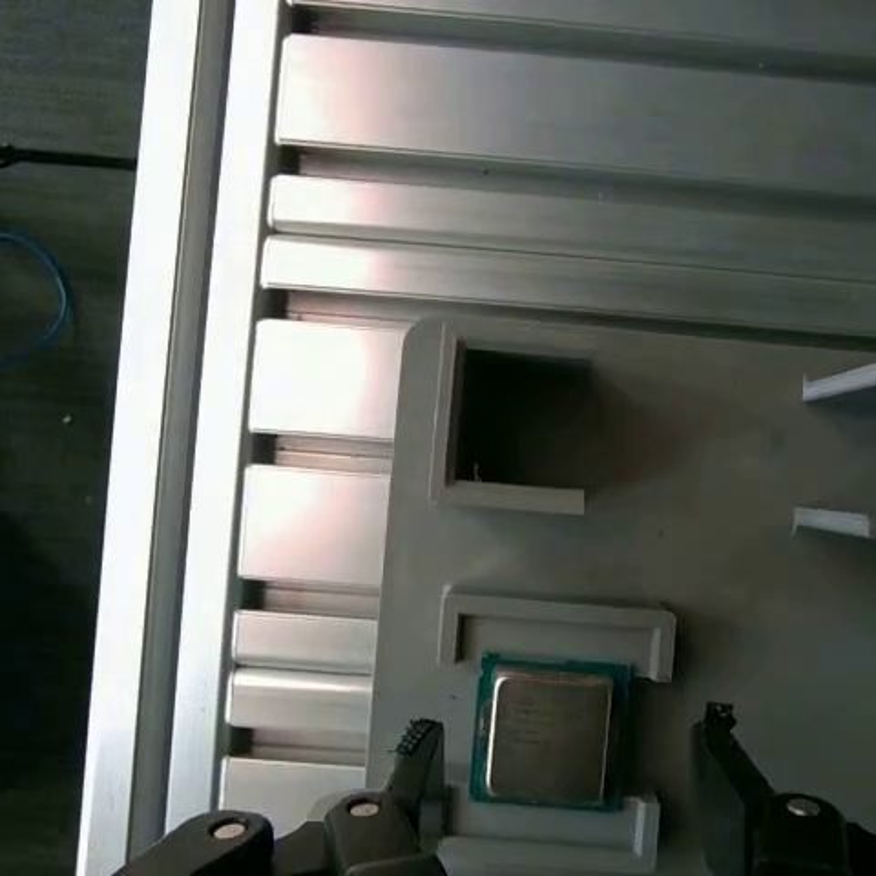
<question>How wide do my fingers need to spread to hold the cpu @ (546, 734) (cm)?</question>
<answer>3.6 cm</answer>
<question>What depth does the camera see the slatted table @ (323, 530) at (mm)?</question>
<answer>196 mm</answer>
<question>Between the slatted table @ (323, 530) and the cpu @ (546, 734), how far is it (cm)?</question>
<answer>7.9 cm</answer>
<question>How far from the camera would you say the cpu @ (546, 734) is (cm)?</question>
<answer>17.5 cm</answer>
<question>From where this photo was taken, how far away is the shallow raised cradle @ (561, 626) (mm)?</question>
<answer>181 mm</answer>
